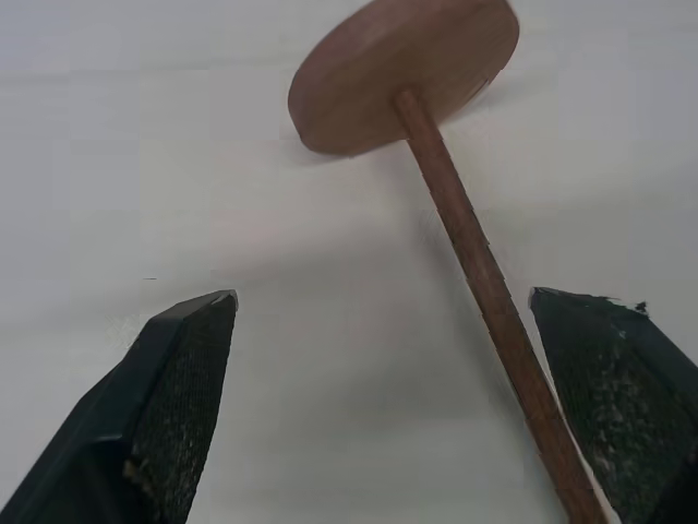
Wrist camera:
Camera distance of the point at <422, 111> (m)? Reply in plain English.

The point at <422, 111> sits about 0.171 metres away.

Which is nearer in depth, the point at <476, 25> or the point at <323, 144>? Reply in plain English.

Pretty sure it's the point at <476, 25>.

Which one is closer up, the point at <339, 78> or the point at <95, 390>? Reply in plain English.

That's the point at <95, 390>.

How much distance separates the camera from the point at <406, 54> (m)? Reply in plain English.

Looks like 0.150 metres.

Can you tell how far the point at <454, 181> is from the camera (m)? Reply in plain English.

About 0.165 metres.

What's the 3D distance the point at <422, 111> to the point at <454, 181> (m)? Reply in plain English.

Estimated: 0.032 metres.

